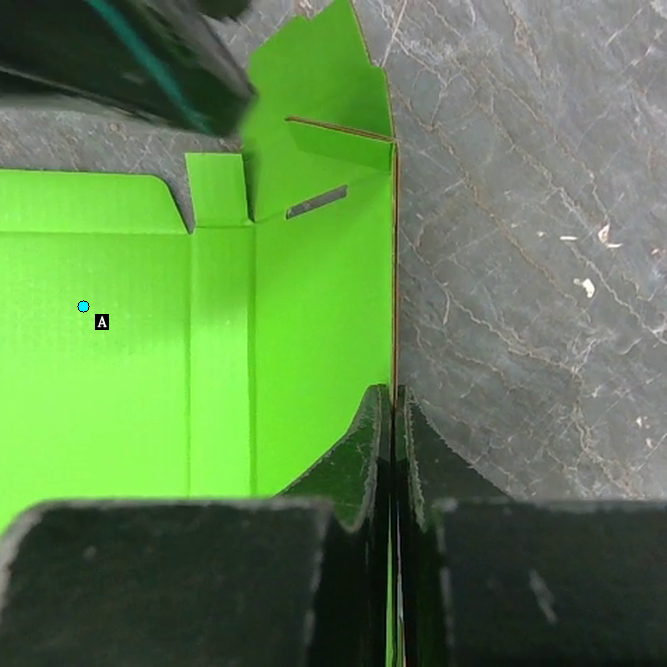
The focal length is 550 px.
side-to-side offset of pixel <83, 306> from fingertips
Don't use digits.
Left eleven centimetres
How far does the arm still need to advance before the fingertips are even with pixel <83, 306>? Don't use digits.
Five centimetres
